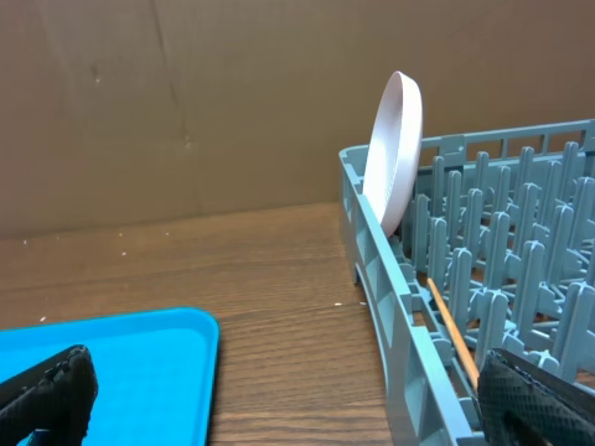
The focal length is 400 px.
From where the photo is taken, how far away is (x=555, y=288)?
36.6cm

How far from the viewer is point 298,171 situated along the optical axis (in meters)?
0.62

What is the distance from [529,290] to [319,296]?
192 mm

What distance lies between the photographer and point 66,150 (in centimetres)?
59.0

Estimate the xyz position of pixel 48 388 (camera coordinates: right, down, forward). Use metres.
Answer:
(-0.048, 0.032, 0.076)

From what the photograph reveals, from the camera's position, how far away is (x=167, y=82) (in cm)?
55.3

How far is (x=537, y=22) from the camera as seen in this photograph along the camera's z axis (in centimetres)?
53.8

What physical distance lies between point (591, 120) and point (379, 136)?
27.8 cm

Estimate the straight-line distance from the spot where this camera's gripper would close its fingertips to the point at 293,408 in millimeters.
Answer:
230

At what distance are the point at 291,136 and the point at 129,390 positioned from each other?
0.40 m

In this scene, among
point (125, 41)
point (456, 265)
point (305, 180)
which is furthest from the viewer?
point (305, 180)

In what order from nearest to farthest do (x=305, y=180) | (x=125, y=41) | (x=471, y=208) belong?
(x=471, y=208) → (x=125, y=41) → (x=305, y=180)

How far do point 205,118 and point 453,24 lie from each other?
14.20 inches

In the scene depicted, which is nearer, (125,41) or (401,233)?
(401,233)

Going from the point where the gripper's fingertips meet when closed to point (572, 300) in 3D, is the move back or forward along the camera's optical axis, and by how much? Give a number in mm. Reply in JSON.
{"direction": "forward", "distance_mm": 154}

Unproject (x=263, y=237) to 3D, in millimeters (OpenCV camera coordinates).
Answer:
(-47, 20, 555)

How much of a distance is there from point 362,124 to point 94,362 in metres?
0.45

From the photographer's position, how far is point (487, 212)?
506 mm

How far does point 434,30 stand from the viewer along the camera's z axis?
53.8cm

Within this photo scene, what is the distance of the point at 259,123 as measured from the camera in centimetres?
58.3

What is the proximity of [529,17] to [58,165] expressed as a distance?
2.295 feet

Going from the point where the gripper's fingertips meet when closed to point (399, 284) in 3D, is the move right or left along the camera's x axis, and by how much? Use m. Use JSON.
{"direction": "right", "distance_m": 0.067}

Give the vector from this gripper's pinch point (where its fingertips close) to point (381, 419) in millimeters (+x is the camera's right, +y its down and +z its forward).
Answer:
(62, 104, 189)

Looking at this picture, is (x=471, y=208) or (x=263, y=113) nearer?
(x=471, y=208)

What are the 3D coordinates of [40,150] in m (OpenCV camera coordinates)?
(-0.387, -0.109, 0.589)

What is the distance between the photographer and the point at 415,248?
0.42 metres
